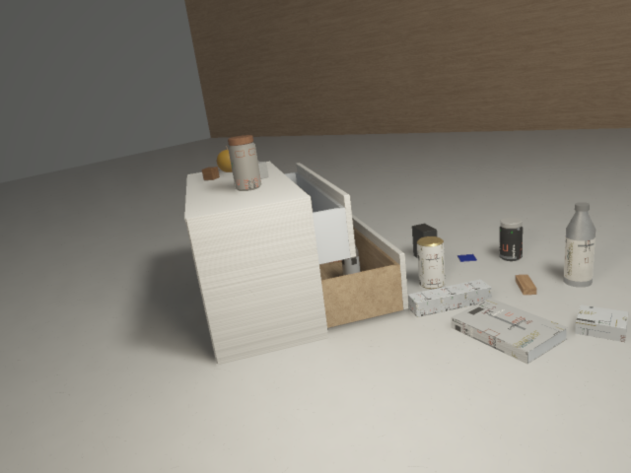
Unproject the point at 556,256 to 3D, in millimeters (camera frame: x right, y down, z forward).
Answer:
(662, 56, 1305)

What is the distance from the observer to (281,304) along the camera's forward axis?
995 millimetres

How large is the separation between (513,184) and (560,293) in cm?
105.9

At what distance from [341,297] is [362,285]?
53 millimetres

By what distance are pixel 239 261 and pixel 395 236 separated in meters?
0.795

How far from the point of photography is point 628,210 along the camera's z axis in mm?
1582

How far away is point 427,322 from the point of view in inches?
41.62

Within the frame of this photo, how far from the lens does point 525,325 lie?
37.37 inches

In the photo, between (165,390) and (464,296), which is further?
(464,296)

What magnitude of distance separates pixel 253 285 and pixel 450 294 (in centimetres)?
45.3

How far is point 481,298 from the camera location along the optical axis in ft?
3.621

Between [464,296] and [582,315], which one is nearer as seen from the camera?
[582,315]

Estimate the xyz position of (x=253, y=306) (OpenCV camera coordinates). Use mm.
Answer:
(-127, 146, 982)

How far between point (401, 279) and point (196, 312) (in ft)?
1.794

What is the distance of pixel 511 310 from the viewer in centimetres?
101.0

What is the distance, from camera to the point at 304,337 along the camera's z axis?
1030 millimetres

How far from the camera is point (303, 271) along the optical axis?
986 millimetres

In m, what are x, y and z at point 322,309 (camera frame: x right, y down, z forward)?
(0.016, 0.158, 1.023)

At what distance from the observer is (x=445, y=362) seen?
91.1 centimetres

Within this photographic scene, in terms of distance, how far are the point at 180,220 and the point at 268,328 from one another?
1323mm

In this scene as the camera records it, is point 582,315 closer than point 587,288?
Yes
